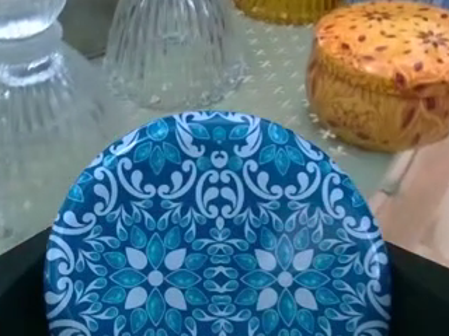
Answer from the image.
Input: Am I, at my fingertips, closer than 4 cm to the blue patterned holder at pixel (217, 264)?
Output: yes
